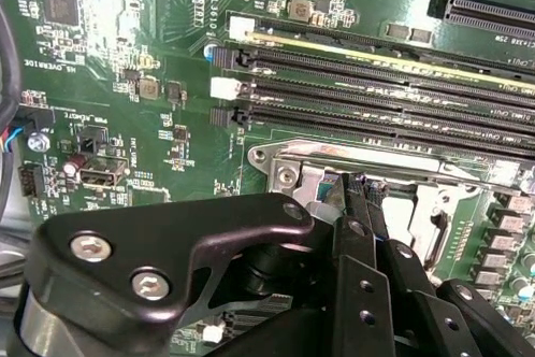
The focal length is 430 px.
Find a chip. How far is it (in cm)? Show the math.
Position in the image: (60, 3)
Edge pixels: (43, 6), (77, 6)
Size in pixels = 77 - 43 = 34 px
Actual size ≈ 1.2 cm
Depth = focal length × actual size / size in pixels = 430 × 1.2 / 34 = 15.2 cm
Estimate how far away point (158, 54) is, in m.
0.16
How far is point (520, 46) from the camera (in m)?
0.16
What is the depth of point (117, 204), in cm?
18.5
